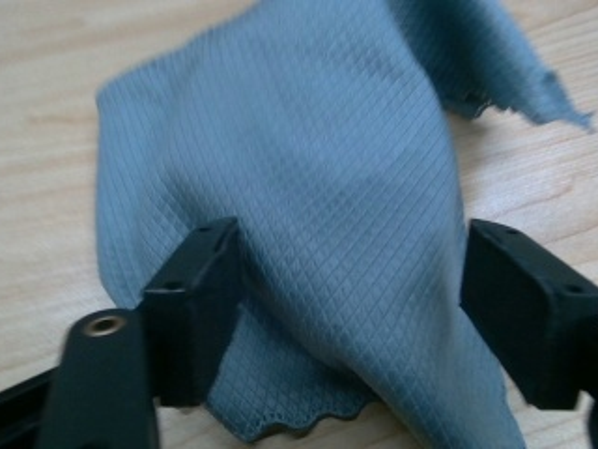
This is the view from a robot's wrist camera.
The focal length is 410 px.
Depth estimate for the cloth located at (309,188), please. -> It's about 9.7 cm away.
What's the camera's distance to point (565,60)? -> Somewhere near 17.8 cm.
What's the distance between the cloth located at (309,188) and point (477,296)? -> Around 4.5 cm.
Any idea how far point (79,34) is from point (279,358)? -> I'd say 18.2 cm.
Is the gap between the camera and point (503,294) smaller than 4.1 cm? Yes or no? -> no
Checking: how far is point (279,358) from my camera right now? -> It's about 10.0 cm away.
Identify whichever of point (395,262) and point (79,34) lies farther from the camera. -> My answer is point (79,34).
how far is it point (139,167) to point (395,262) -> Somewhere around 9.4 cm.
